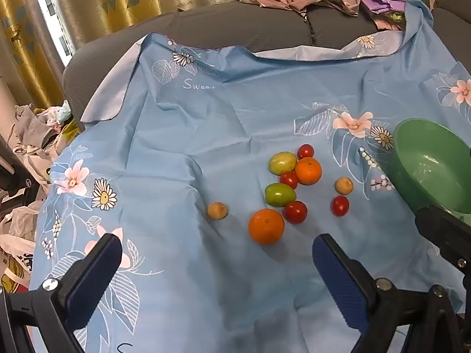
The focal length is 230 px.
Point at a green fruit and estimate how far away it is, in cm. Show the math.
Position in the image: (278, 193)
Opposite edges: (264, 195), (295, 195)
Span in pixels = 295 - 264 = 31 px
True span ~ 4.4 cm
Distance = focal length * true span / span in pixels = 230 * 4.4 / 31 = 32.6 cm
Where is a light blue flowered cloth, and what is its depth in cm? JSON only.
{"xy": [210, 319], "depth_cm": 21.9}
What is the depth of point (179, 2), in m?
0.78
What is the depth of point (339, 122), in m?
0.37
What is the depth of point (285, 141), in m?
0.39
